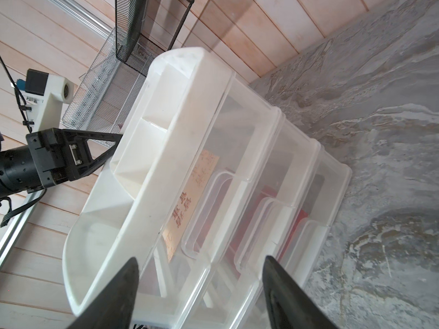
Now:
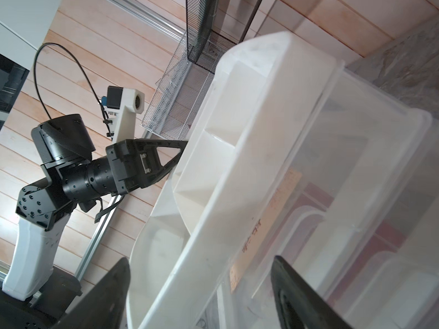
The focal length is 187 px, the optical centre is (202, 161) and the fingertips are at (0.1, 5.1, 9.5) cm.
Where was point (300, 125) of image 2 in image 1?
[211, 113]
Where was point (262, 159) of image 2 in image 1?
[188, 134]
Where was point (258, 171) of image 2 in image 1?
[189, 143]
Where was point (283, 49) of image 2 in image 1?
[199, 58]
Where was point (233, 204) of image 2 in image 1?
[168, 170]
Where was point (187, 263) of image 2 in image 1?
[133, 222]
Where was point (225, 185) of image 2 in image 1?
[162, 156]
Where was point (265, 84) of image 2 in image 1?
[188, 83]
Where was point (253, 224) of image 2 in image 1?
[181, 194]
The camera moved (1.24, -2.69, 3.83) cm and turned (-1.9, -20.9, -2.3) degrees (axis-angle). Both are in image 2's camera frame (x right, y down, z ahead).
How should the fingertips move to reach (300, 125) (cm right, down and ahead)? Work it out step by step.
In image 1: (211, 113)
Lens distortion: small, but non-square pixels can throw off triangulation
Depth ≈ 10.4 cm
Right of the camera = (x - centre x) × depth / focal length = (300 - 202) × 10.4 / 187 = 5.5 cm
Down from the camera = (y - centre y) × depth / focal length = (125 - 161) × 10.4 / 187 = -2.0 cm
Offset = (right, down, depth) - fingertips = (5.5, -2.0, 10.4) - (0.1, 5.1, 9.5) = (5.4, -7.1, 0.9) cm
If I closed now, would that point be between the fingertips? no
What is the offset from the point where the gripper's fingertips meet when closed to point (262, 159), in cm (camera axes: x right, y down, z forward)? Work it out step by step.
In image 1: (188, 134)
Lens distortion: small, but non-square pixels can throw off triangulation
Depth ≈ 10.8 cm
Right of the camera = (x - centre x) × depth / focal length = (262 - 202) × 10.8 / 187 = 3.5 cm
Down from the camera = (y - centre y) × depth / focal length = (159 - 161) × 10.8 / 187 = -0.1 cm
Offset = (right, down, depth) - fingertips = (3.5, -0.1, 10.8) - (0.1, 5.1, 9.5) = (3.4, -5.2, 1.3) cm
If I closed now, would that point be between the fingertips? no
